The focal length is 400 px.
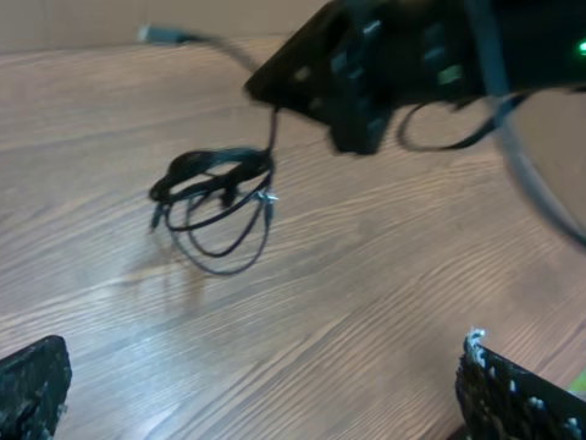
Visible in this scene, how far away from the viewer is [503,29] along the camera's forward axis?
6.89 inches

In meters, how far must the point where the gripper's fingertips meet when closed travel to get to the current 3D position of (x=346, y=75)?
0.156

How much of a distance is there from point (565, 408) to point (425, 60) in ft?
0.554

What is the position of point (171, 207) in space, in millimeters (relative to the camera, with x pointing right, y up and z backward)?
(-168, 18, -540)

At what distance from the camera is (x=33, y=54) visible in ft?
1.847

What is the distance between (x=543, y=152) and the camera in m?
0.917

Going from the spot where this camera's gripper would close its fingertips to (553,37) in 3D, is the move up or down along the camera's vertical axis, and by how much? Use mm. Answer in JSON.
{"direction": "up", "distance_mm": 108}

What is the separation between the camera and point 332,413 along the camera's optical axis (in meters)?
0.504

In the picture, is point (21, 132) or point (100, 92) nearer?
point (21, 132)

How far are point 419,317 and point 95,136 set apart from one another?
21.60 inches

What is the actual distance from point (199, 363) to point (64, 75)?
461 millimetres

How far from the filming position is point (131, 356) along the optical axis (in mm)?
440

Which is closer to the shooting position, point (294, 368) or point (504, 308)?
point (294, 368)

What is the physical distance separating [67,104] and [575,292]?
0.953 m

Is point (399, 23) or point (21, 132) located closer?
point (399, 23)

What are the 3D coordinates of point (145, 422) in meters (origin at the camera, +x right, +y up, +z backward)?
(-0.160, -0.219, -0.418)

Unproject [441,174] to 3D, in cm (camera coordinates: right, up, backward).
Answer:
(28.9, 9.0, -79.4)

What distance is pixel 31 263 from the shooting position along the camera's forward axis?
1.447 feet

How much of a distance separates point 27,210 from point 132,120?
0.649ft

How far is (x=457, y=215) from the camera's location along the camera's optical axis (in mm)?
758

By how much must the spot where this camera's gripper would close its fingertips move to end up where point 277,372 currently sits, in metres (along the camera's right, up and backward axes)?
(-0.013, -0.158, -0.404)

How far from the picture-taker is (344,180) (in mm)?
688

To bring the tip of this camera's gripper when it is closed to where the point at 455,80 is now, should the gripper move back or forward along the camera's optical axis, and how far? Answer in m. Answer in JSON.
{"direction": "forward", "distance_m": 0.099}

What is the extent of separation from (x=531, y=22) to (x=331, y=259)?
1.512ft

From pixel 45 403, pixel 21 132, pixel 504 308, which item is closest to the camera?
pixel 45 403

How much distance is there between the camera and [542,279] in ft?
2.535

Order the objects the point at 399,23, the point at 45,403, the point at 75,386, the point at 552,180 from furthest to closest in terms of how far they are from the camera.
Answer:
the point at 552,180 > the point at 75,386 > the point at 399,23 > the point at 45,403
